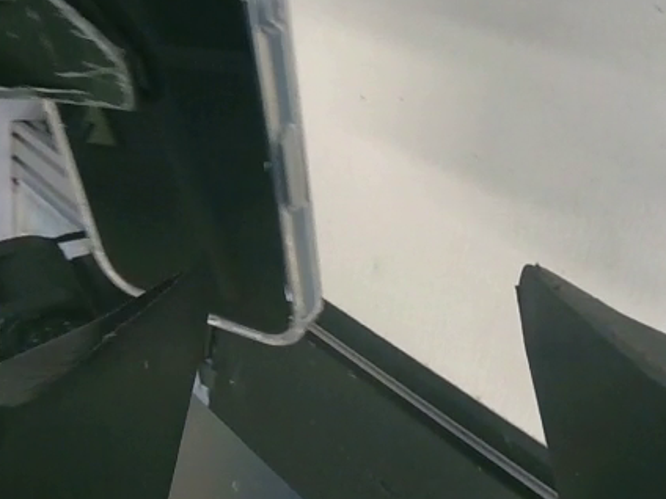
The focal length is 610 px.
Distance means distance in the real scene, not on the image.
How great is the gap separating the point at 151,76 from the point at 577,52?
211 millimetres

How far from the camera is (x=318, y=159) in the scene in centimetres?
40.2

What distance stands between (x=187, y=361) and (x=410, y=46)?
253 mm

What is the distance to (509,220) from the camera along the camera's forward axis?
1.035 ft

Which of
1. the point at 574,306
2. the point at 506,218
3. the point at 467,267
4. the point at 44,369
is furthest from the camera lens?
the point at 467,267

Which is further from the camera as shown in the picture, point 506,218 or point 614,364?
point 506,218

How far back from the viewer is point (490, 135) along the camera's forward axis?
1.024ft

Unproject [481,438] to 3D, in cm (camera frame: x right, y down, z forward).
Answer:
(8.7, 11.0, 35.9)

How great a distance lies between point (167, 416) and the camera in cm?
12.2

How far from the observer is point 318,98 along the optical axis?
0.390 m

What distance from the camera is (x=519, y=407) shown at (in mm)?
338

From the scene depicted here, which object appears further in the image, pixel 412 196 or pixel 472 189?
pixel 412 196

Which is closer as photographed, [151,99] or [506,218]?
[151,99]

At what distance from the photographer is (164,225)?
163 millimetres

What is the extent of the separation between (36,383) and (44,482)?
0.012 m

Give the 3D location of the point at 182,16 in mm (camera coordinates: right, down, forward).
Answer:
(-31, -48, 124)

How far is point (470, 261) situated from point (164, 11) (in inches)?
9.68

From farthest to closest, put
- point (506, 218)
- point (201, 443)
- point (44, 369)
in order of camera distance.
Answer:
point (201, 443)
point (506, 218)
point (44, 369)

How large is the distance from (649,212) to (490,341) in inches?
4.48

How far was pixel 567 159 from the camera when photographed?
0.287 metres

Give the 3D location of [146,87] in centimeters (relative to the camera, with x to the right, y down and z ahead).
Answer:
(-4.2, -3.7, 13.8)

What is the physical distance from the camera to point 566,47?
0.275m

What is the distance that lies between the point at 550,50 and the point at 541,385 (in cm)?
20.4
